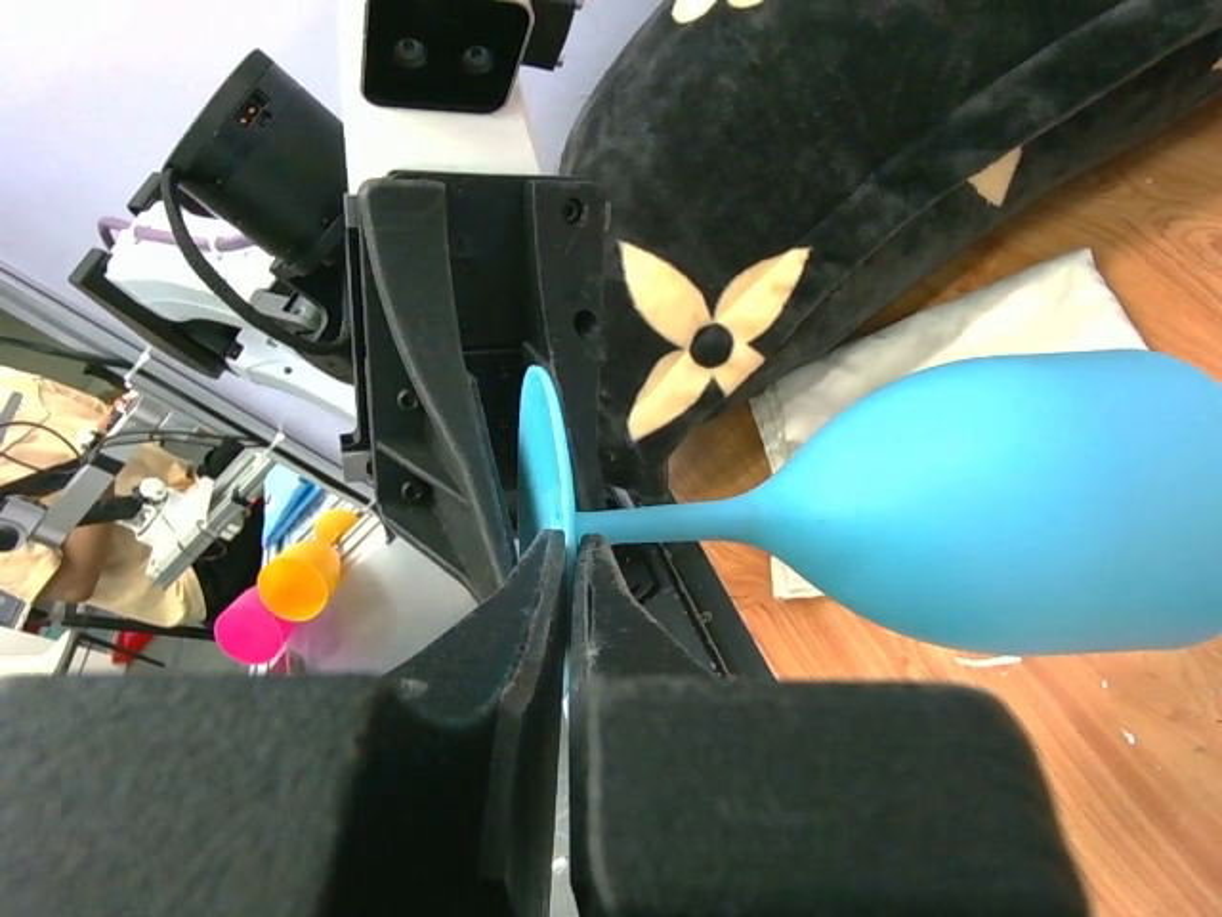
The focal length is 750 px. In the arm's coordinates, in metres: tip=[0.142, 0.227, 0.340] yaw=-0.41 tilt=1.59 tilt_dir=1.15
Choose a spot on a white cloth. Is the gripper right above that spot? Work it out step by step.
White cloth: pixel (1054, 306)
Where the gripper would land: (1026, 865)
Gap right in the image ≈ 0.129 m
Gap up in the image ≈ 0.297 m
Image right, in the arm's axes = (cos(yaw), sin(yaw)) = (cos(-0.41), sin(-0.41)) = (0.917, -0.399)
Image up, in the arm's axes = (-sin(yaw), cos(yaw)) = (0.399, 0.917)
Move = gap right × image right + gap up × image up = 0.129 × (0.917, -0.399) + 0.297 × (0.399, 0.917) = (0.237, 0.221) m
Goal = tip + move = (0.142, 0.227) + (0.237, 0.221) = (0.379, 0.448) m
Distance to move = √(0.237² + 0.221²) = 0.324 m
Lined up (within 0.02 m)? 0.324 ≥ 0.02, so no
